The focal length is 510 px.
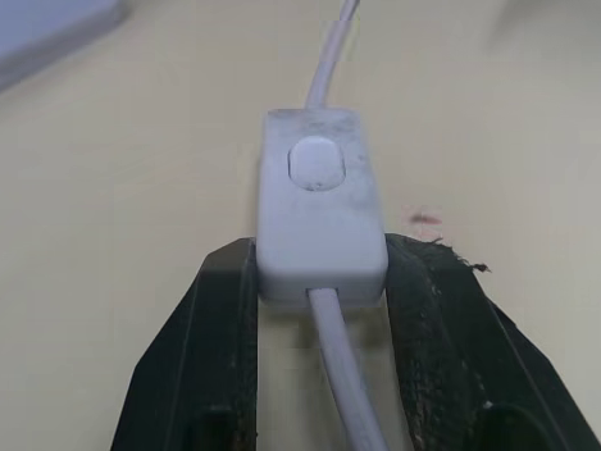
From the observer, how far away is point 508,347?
6.5 centimetres

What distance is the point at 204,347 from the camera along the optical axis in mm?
66

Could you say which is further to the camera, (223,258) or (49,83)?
(49,83)

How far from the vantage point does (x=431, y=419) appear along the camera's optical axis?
0.070m

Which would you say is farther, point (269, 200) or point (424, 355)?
point (269, 200)

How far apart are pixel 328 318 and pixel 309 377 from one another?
0.021 m

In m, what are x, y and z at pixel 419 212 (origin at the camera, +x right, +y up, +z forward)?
(0.028, 0.003, 0.123)

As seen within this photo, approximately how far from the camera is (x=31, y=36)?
0.527 ft

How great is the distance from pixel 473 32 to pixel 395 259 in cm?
12.4

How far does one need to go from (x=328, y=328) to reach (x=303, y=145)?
0.135 feet

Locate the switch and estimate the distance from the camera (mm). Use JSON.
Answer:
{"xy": [317, 206], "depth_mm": 93}

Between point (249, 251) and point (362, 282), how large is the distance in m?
0.020

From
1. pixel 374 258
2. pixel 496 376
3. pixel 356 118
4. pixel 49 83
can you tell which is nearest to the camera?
pixel 496 376

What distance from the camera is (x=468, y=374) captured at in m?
0.062

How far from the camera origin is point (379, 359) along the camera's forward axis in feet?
0.306

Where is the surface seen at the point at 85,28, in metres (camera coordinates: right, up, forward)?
(-0.077, 0.070, 0.174)

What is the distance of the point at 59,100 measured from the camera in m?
0.154

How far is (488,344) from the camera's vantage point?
0.213 ft
